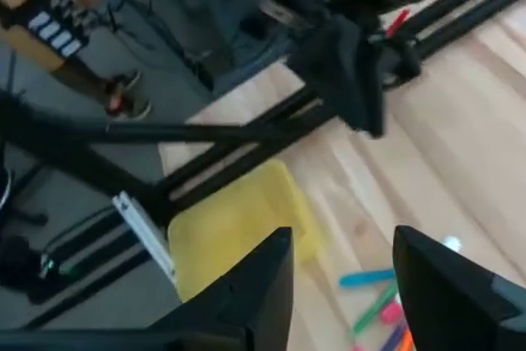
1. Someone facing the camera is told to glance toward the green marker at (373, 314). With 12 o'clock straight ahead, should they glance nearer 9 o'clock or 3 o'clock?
9 o'clock
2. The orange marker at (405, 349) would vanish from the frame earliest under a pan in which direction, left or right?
left
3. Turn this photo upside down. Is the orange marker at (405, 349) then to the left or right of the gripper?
left
